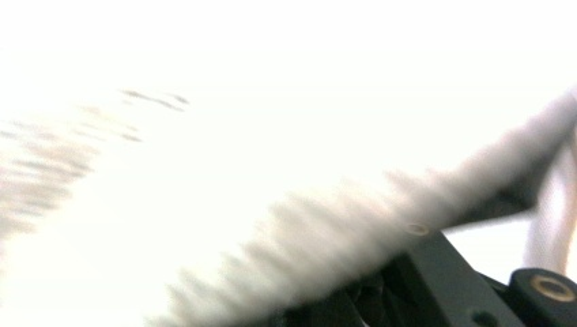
the point at x=438, y=286 distance to camera: 0.06 m
viewer distance to the point at x=457, y=290: 0.06 m
camera range to the point at x=425, y=281: 0.06 m
camera-to-point at x=440, y=296 distance: 0.05 m
